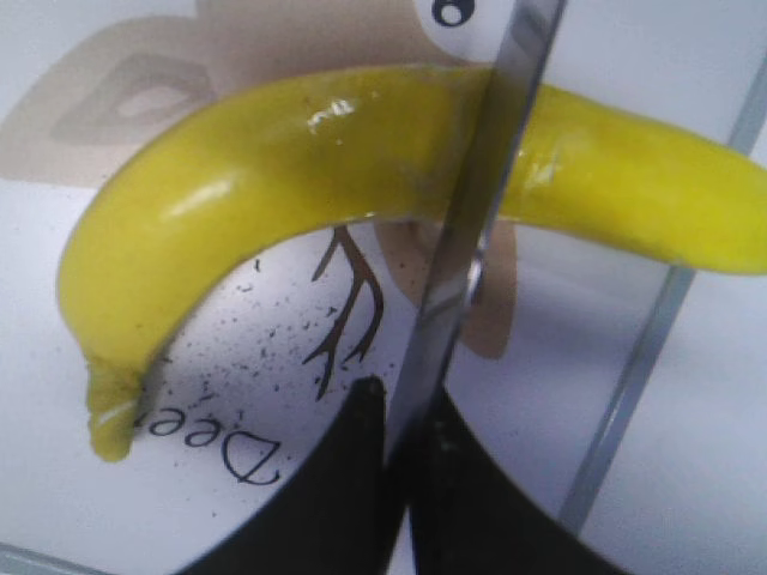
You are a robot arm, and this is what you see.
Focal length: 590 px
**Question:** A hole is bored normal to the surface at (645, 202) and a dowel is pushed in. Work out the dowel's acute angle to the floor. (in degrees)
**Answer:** roughly 86°

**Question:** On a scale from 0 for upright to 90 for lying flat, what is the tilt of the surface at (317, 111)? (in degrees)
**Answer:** roughly 58°

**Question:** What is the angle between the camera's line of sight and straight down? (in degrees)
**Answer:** roughly 13°

